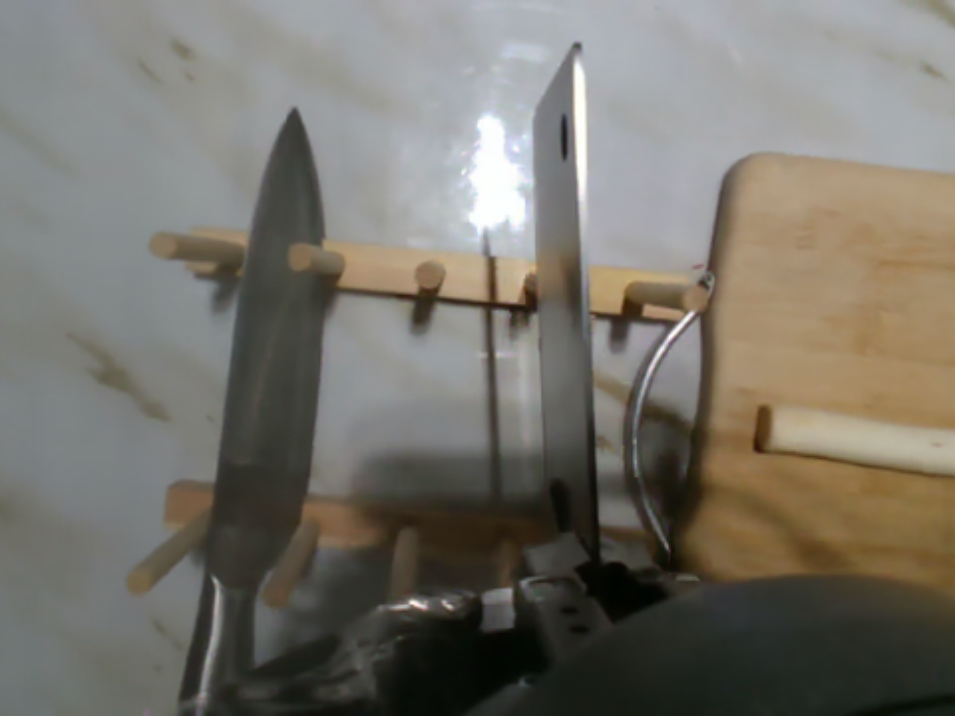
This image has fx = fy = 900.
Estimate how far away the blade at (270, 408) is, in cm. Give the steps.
Real size ~ 18.9 cm
Edges: (248, 588), (305, 130)
Size in pixels = sqrt((305 - 248)**2 + (588 - 130)**2) = 462 px
Depth = focal length * real size / size in pixels = 900 * 18.9 / 462 = 36.8 cm
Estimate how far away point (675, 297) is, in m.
0.304
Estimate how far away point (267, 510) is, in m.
0.371
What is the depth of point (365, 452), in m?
0.403
